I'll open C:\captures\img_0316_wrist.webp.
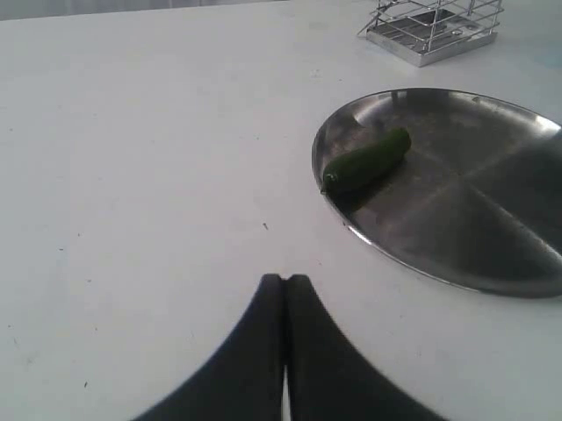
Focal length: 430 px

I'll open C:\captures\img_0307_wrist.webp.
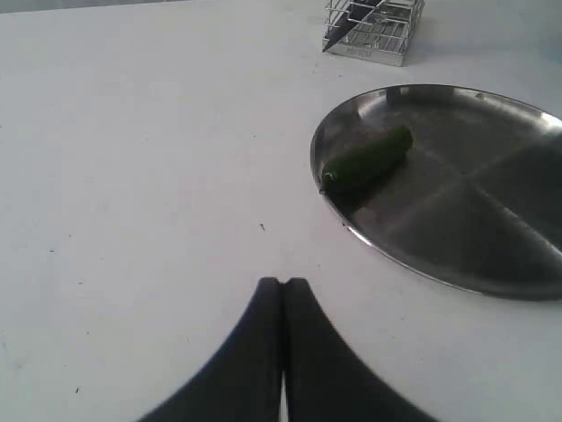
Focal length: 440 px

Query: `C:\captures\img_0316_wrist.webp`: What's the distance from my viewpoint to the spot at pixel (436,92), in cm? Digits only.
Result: 45.9
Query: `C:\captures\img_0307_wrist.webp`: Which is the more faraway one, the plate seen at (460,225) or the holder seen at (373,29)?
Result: holder
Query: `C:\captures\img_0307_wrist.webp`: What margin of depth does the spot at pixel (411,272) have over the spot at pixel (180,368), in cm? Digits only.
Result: 5.5
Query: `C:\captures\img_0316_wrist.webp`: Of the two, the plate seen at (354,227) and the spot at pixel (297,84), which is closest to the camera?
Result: plate seen at (354,227)
